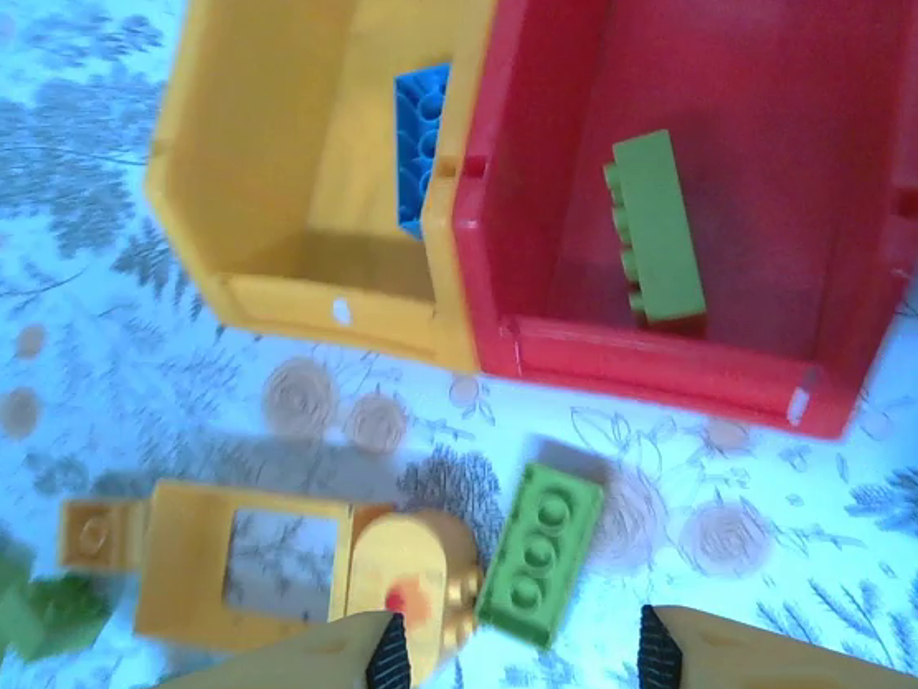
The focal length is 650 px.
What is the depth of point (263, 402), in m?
0.294
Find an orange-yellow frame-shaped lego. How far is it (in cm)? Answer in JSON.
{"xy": [184, 608], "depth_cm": 27.5}
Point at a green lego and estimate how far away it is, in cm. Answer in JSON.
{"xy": [553, 517], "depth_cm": 24.0}
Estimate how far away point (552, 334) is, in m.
0.207
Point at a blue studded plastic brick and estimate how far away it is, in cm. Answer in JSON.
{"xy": [421, 88], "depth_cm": 25.9}
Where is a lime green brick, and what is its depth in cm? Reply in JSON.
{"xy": [47, 617], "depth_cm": 28.5}
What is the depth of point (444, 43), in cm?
28.0
